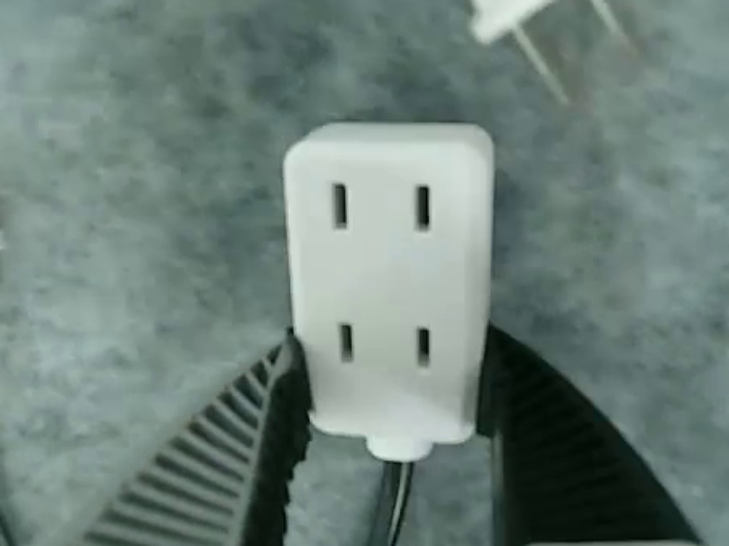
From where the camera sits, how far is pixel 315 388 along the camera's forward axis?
0.374 ft

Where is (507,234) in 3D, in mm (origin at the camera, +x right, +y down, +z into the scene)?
(25, -7, 124)

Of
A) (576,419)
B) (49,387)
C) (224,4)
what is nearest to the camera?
(576,419)

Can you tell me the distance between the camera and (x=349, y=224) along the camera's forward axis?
10.4cm

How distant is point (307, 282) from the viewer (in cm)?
10.8

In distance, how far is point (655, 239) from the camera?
0.12 metres

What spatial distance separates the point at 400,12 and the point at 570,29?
2.7cm

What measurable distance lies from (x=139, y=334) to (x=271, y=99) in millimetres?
50

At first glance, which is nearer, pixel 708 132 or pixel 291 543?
pixel 708 132

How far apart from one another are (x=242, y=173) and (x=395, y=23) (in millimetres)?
37

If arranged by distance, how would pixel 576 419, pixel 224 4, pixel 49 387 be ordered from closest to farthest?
1. pixel 576 419
2. pixel 224 4
3. pixel 49 387

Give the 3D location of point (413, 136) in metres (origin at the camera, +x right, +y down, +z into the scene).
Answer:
(0.007, -0.019, 0.102)

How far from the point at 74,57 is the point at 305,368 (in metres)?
0.07

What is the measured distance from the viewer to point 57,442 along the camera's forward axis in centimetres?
14.6

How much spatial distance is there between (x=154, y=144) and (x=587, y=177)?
0.07 m

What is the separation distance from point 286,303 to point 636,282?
6.2 centimetres

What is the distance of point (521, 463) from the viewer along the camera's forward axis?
9.2 centimetres

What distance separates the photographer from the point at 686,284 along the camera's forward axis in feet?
0.40

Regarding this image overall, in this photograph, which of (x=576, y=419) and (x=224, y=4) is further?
(x=224, y=4)

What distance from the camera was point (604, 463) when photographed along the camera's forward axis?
0.299ft

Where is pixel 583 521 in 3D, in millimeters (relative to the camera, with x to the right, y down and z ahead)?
(25, 28, 82)

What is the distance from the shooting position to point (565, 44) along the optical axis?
0.376ft

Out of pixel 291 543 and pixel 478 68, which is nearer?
pixel 478 68
